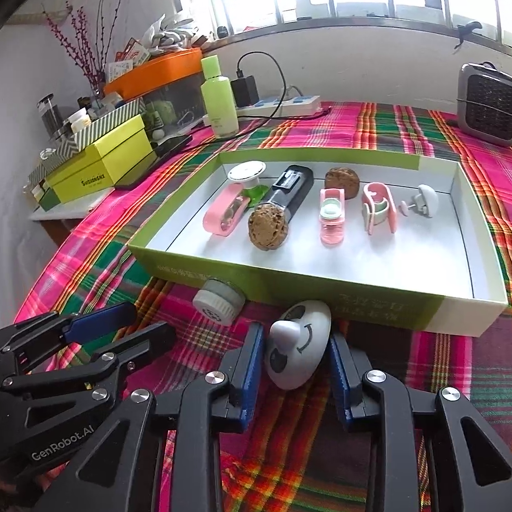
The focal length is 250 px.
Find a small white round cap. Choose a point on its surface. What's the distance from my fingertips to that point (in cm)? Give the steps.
Where the fingertips would meet: at (293, 336), depth ≈ 12.9 cm
Small white round cap: at (218, 305), depth ≈ 13.1 cm
Ahead = object depth - fingertip depth = 13.1 - 12.9 = 0.2 cm
Right of the fingertips ≈ -4.0 cm
Down from the fingertips ≈ -1.6 cm
Straight-line distance = sqrt(ahead^2 + right^2 + down^2) = sqrt(0.2^2 + (-4.0)^2 + (-1.6)^2) = 4.3 cm
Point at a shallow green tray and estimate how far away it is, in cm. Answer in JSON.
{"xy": [375, 289], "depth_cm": 10.6}
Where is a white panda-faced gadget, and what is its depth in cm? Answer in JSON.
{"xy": [298, 348], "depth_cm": 10.5}
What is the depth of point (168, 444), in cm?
10.0
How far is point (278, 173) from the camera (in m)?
0.24
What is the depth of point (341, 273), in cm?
15.9
